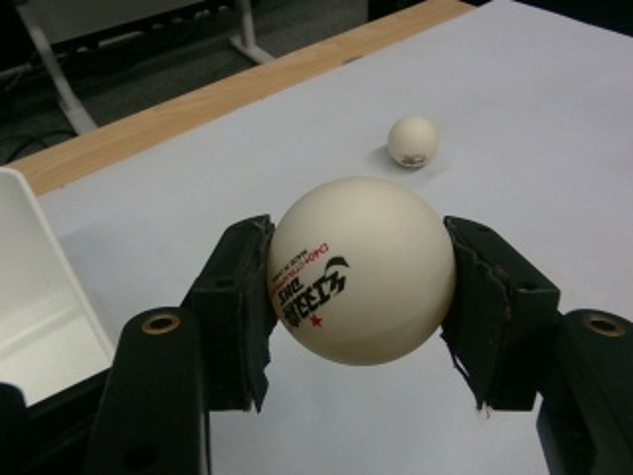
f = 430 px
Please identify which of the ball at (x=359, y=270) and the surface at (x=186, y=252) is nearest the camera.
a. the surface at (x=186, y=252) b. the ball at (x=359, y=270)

b

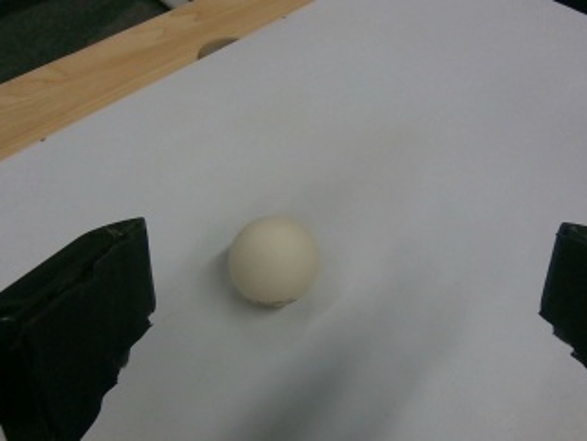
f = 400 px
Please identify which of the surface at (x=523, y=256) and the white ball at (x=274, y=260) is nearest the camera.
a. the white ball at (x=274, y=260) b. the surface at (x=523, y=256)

a

